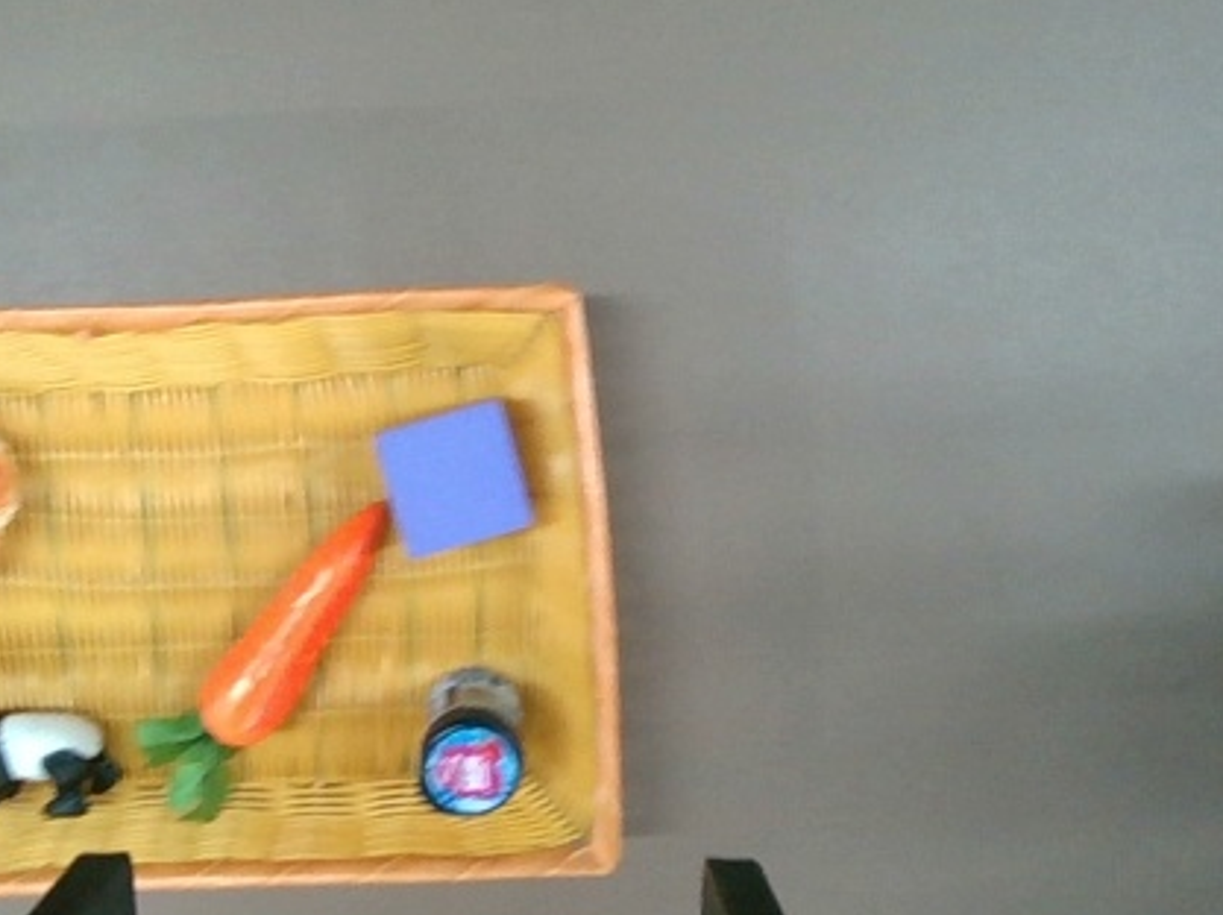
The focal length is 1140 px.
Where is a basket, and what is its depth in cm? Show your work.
Position in the image: (195, 441)
Edges: (164, 306), (191, 883)
Span in the image = sqrt((191 - 164)^2 + (883 - 306)^2) = 578 px
Real span: about 27.7 cm
Distance from the camera = focal length * real span / span in the image = 1140 * 27.7 / 578 = 54.6 cm
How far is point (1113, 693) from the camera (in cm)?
61.2
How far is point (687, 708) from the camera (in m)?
0.61
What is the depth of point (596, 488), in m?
0.52
